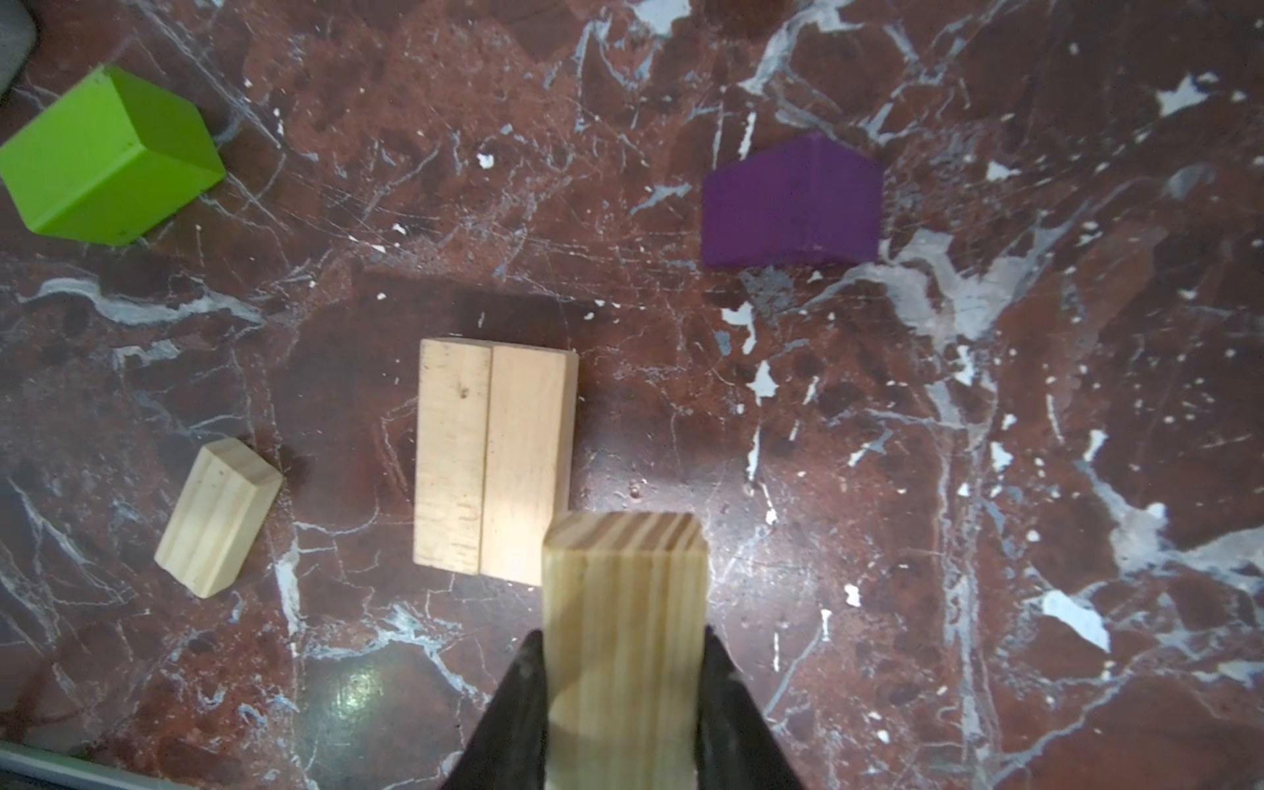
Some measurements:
> A caption banner slides in from one edge of the photo. From which edge, bottom or top, must it come to cover the lime-green brick located at x=112, y=160 before the pale block located at x=454, y=390?
Top.
> Which side of the wood block located at x=234, y=484 is the pale block located at x=454, y=390 not on, right or left?
Left.
> If the pale block located at x=454, y=390 were moved halfway toward the purple block located at x=792, y=207, would it then be right of the purple block located at x=792, y=207 in the camera's view?
No.
> In a NumPy image array indexed as img[row, col] with row 0 at the top, is the row index of the pale block located at x=454, y=390 larger than that of the lime-green brick located at x=112, y=160?
Yes.
